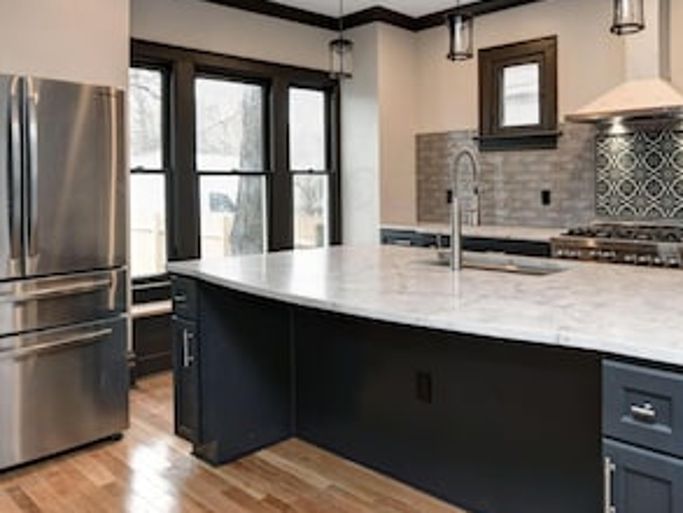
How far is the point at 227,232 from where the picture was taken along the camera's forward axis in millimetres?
5351

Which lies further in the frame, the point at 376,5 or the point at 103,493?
the point at 376,5

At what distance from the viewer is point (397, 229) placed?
215 inches

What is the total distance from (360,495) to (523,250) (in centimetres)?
237

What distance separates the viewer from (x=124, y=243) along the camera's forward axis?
3.54m

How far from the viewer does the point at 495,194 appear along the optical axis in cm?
532

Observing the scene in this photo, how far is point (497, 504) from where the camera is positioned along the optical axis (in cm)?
242

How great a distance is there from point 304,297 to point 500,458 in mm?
922

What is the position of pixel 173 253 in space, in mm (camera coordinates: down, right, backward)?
(-49, -1166, -4987)

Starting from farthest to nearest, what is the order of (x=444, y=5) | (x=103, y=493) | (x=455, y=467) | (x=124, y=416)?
1. (x=444, y=5)
2. (x=124, y=416)
3. (x=103, y=493)
4. (x=455, y=467)

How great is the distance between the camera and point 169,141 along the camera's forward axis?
494 cm

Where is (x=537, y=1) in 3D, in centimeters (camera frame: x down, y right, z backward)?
(-202, 155, -478)

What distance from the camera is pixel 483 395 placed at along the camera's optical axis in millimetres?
2383

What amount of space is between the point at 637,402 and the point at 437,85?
462 centimetres

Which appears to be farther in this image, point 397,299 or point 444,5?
point 444,5

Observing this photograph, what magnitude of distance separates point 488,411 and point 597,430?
440 mm

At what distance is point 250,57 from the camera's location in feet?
17.2

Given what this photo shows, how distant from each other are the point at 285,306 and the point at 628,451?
205 centimetres

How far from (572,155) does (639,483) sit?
3.61 meters

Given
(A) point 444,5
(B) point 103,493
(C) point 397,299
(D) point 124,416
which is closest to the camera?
(C) point 397,299

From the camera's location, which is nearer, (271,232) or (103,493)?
(103,493)

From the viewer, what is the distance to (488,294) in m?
2.12

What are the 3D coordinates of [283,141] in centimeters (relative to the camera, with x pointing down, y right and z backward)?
(-98, -45, -553)
